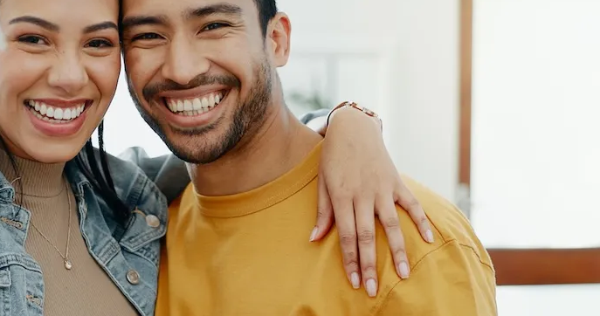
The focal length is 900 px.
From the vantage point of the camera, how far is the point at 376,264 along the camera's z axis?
124cm

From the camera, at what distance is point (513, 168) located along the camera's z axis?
11.7ft

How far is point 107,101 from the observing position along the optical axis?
128 cm

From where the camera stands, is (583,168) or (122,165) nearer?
(122,165)

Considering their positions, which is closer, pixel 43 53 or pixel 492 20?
pixel 43 53

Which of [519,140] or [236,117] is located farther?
[519,140]

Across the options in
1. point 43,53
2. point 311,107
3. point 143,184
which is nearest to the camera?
point 43,53

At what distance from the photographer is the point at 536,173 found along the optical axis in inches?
140

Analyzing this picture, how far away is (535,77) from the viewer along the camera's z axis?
3550mm

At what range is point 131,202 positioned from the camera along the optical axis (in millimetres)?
1453

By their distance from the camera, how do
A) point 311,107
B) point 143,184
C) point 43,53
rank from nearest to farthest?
point 43,53 < point 143,184 < point 311,107

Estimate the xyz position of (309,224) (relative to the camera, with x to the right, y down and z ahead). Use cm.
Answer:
(1, 10, 134)

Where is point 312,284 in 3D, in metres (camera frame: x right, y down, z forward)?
(0.02, 0.18, 1.26)

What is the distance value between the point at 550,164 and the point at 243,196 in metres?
2.44

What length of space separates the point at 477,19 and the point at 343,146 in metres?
2.28

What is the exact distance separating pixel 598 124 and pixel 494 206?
525 mm

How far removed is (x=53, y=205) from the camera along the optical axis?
4.26ft

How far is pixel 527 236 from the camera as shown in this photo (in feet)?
11.6

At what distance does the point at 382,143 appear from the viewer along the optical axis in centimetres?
141

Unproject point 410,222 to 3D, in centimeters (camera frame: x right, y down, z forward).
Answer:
(16, 9, 129)

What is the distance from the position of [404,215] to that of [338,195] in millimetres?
99

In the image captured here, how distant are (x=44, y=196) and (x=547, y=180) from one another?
2631mm

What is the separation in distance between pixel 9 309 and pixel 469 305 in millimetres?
610
